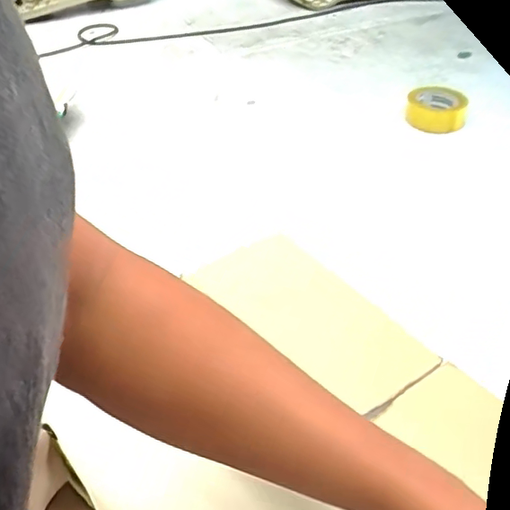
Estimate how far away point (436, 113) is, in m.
0.977
